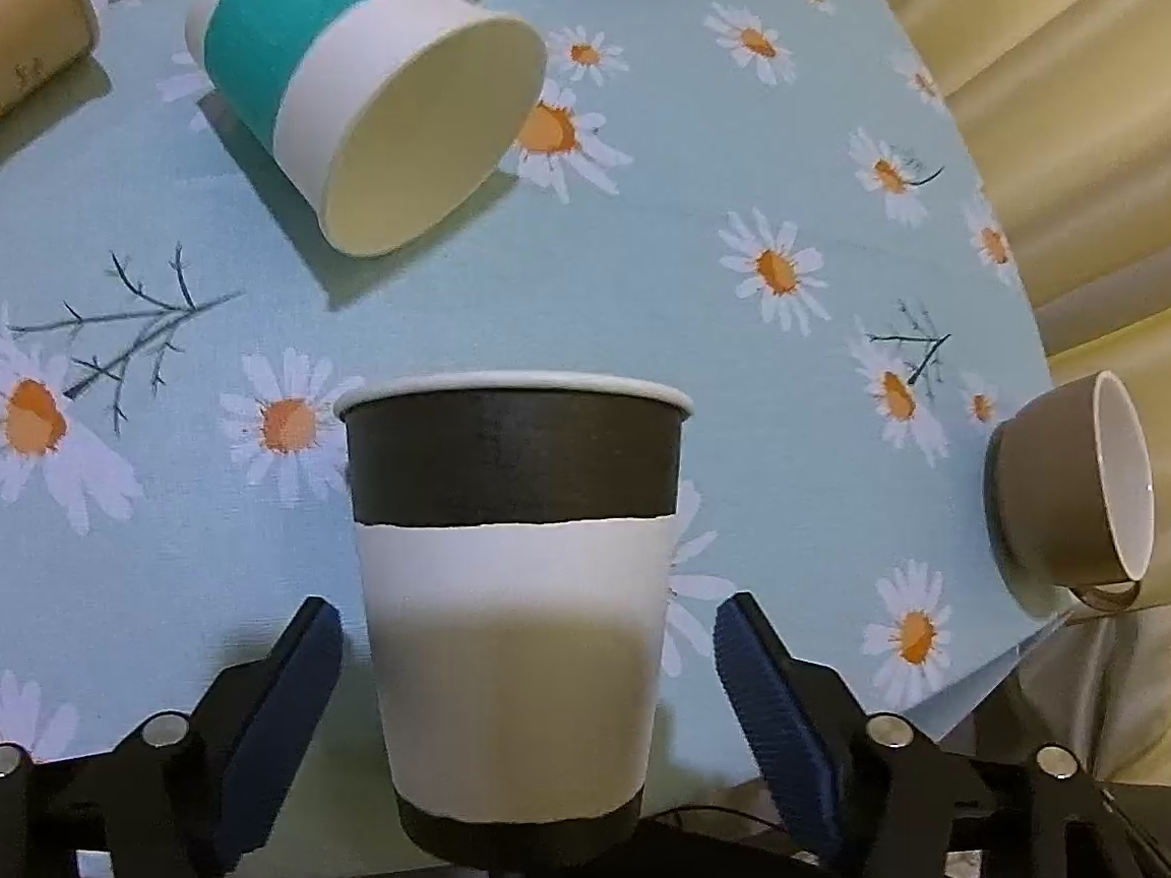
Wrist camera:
1. The arm must reach the beige mug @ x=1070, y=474, starting from the black-banded white cup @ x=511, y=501; which direction across the image is that, left or right?
right
2. Suppose a depth-based mist overlay is applied to the picture. Which of the black-banded white cup or the beige mug would be hidden less by the mist?
the black-banded white cup
3. Suppose the picture is reflected across a vertical line. Would the beige mug then sit to the left or right of the black-banded white cup?
left
4. If an ultrasonic sensor beside the lens pinged both, which echo would return last: the black-banded white cup or the beige mug?
the beige mug
